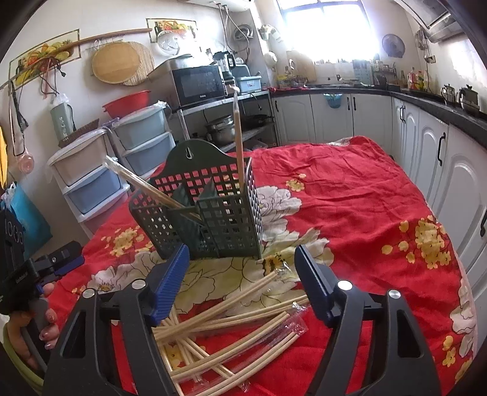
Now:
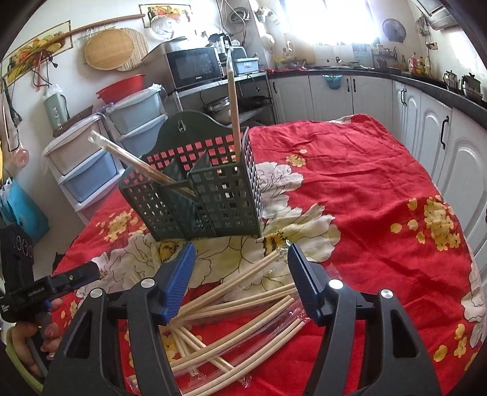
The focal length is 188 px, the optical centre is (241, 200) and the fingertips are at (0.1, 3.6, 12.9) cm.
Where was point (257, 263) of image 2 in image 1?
[257, 282]
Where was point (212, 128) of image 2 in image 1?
[218, 157]
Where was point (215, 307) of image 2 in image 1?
[218, 321]
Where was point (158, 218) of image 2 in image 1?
[165, 238]
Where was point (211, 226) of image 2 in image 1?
[215, 248]
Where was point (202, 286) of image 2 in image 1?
[206, 302]
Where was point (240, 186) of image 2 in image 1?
[243, 213]
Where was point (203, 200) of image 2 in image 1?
[209, 224]
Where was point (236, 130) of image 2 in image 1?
[240, 160]
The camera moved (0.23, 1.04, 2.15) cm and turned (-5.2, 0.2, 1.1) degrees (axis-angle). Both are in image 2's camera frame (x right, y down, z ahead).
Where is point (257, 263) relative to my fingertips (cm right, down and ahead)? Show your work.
In image 1: (257, 282)
Lens distortion: small
Without the rotation = (257, 282) rotated by (5.2, -0.2, -1.1) degrees = (257, 262)
Disparity in y = 262 - 263 = -1 px, too small to triangulate
Depth by eye ≈ 19.9 cm
Right of the camera ≈ 1.7 cm
Down from the camera ≈ 6.9 cm
Offset = (right, down, depth) - fingertips = (1.7, 6.9, 19.9) - (0.1, 3.6, 12.9) = (1.6, 3.3, 7.0) cm
Is that point where the fingertips would close? no
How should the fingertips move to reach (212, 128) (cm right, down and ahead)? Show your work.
In image 1: (218, 157)
Lens distortion: too large to triangulate
Depth by eye ≈ 22.8 cm
Right of the camera ≈ -3.7 cm
Down from the camera ≈ -9.3 cm
Offset = (right, down, depth) - fingertips = (-3.7, -9.3, 22.8) - (0.1, 3.6, 12.9) = (-3.8, -12.9, 9.9) cm
Is that point where the fingertips would close? no
